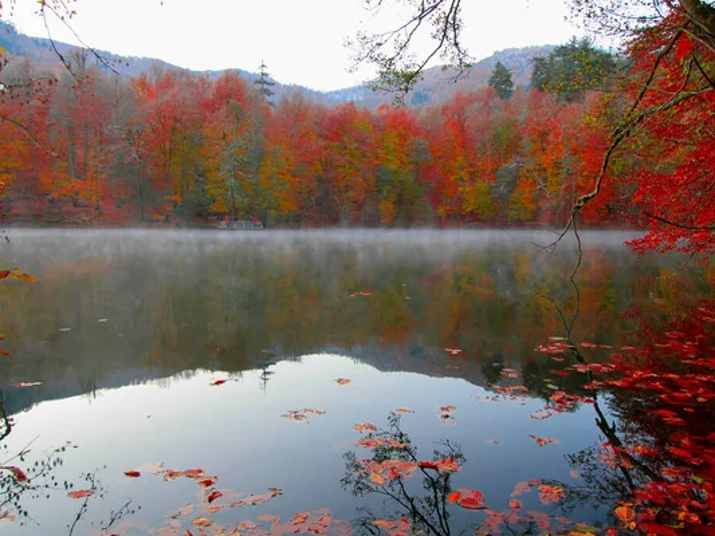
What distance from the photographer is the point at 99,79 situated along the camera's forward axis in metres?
49.9

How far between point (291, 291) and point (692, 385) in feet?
34.7

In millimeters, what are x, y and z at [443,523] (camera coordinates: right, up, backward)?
(629, -1873, -3682)

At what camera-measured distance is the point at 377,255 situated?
27.3 metres

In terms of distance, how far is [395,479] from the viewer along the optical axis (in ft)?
14.2

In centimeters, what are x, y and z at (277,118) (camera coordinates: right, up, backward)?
(-880, 1635, -5505)

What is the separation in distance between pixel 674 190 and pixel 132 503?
36.7 feet

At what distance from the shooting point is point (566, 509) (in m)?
3.84

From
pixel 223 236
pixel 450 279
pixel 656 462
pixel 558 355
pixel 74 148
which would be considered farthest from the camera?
pixel 74 148

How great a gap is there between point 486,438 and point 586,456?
94 cm

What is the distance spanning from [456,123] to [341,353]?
64.4 m

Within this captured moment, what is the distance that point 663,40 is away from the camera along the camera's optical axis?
7.65 metres

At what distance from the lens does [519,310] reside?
12276 mm

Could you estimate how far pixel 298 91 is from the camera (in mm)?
57563

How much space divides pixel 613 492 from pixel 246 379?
15.8 feet

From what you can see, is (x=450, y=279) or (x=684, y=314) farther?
(x=450, y=279)

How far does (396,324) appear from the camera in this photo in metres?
10.8

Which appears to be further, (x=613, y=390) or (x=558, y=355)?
(x=558, y=355)

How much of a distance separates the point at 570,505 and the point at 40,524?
4.01 meters

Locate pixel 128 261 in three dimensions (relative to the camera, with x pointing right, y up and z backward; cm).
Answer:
(-959, 25, -2111)

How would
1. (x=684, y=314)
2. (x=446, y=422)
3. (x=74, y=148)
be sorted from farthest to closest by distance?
(x=74, y=148) > (x=684, y=314) > (x=446, y=422)

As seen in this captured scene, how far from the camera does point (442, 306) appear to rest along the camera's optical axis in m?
12.9

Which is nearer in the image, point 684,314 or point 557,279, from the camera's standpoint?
point 684,314
